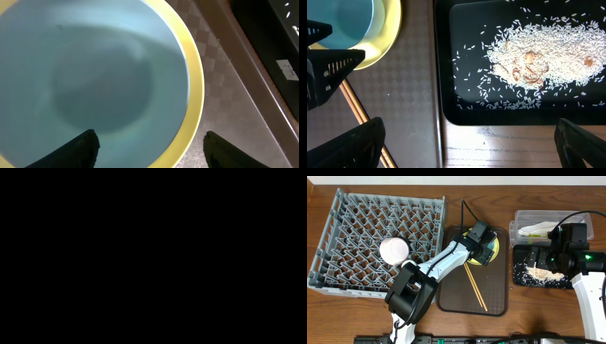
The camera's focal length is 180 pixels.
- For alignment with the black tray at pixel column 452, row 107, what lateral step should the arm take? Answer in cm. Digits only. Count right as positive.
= -2.4
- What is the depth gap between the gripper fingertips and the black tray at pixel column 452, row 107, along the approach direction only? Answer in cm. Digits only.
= 15.8
